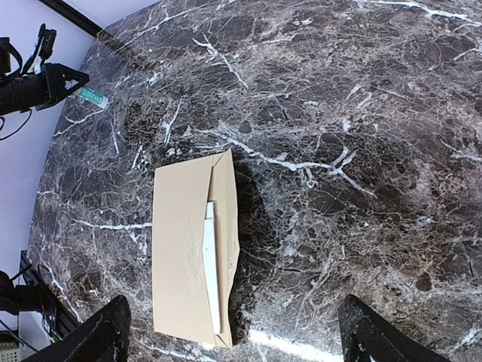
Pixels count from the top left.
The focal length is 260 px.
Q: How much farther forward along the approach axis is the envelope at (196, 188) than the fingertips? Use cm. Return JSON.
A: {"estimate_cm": 20.5}
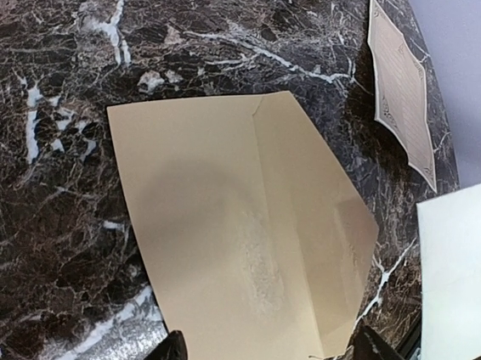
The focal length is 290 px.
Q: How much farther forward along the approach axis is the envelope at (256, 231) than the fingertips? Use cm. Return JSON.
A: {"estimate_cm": 9.5}
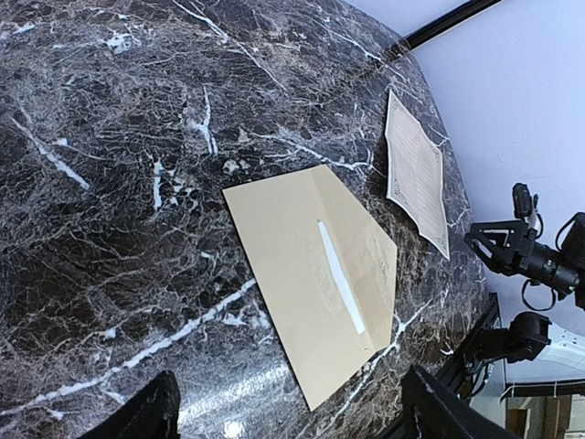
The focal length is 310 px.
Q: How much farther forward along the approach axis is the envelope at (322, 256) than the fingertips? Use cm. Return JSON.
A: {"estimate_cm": 20.2}
